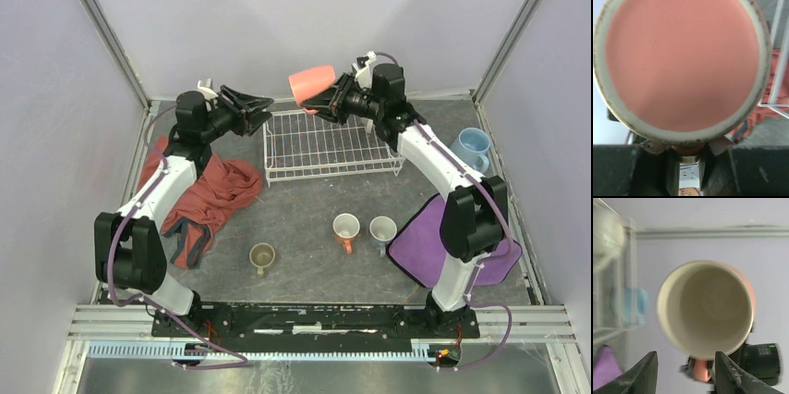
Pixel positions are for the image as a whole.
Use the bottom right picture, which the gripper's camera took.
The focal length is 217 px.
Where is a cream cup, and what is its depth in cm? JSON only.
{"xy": [597, 234], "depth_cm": 38.9}
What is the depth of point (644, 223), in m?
0.752
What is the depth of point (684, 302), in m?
0.209
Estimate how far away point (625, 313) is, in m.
0.705
